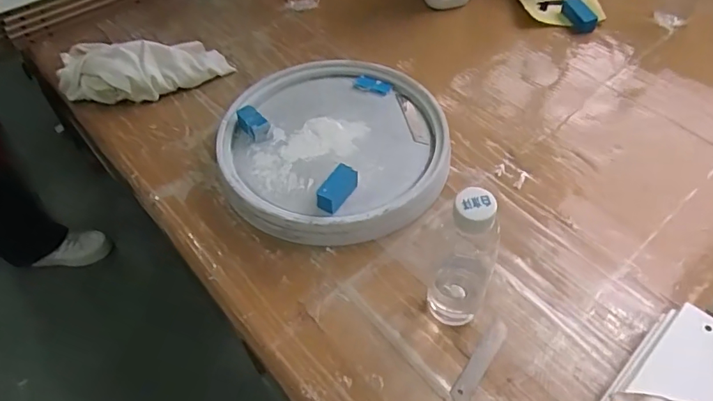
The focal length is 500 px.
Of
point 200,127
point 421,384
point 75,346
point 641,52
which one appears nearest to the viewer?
point 421,384

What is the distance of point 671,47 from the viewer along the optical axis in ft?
2.73

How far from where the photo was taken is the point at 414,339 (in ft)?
1.65

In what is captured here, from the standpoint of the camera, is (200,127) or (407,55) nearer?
(200,127)

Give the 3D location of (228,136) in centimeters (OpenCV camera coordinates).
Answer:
(-16.9, -8.5, 65.4)

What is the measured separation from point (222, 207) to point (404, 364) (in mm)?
283

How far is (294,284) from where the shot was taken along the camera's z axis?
54.7 centimetres

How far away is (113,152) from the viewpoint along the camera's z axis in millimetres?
688

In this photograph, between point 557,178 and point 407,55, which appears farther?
point 407,55

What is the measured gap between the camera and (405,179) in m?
0.61

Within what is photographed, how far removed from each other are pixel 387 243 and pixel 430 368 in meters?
0.15

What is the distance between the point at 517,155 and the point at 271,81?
1.203ft

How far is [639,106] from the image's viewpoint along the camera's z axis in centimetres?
72.3

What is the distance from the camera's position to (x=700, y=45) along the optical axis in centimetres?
82.6

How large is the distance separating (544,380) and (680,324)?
13.1 cm

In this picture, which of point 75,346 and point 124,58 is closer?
point 124,58

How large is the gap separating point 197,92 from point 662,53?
0.77 meters

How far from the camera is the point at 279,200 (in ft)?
1.97

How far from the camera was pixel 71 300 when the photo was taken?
1.46 m

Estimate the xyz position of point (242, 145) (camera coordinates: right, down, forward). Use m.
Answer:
(-0.152, -0.073, 0.660)

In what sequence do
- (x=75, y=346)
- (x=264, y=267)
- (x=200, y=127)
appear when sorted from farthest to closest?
(x=75, y=346)
(x=200, y=127)
(x=264, y=267)

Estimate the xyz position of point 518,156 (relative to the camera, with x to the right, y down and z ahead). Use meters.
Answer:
(0.214, -0.058, 0.654)

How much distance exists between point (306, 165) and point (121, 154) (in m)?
0.26
